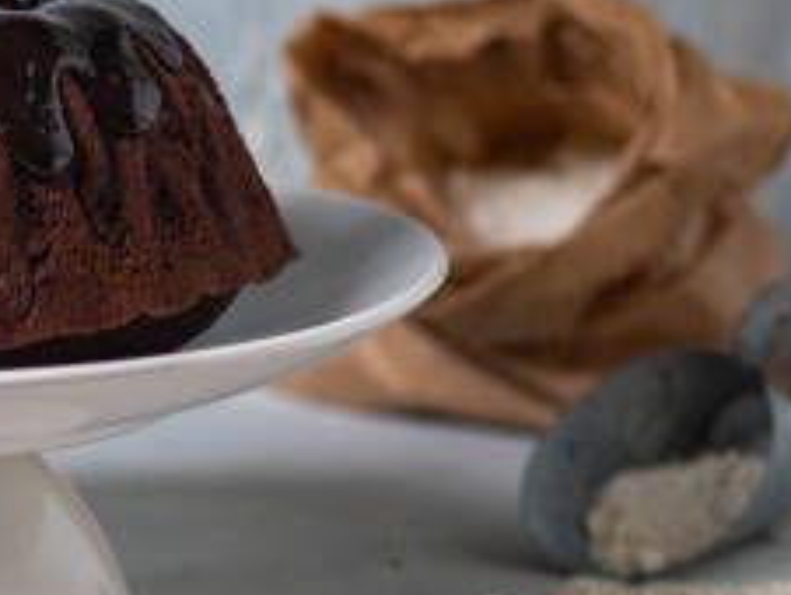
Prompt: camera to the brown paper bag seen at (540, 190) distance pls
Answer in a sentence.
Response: The image puts the brown paper bag seen at (540, 190) at a depth of 4.6 feet.

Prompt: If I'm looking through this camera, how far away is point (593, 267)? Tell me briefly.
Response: Point (593, 267) lies at roughly 4.3 feet from the camera.

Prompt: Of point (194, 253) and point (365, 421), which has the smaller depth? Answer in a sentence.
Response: Between point (194, 253) and point (365, 421), the one closer to the camera is point (194, 253).

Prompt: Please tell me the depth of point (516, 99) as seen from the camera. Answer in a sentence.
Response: Seen from the camera, point (516, 99) lies at a depth of 4.6 feet.

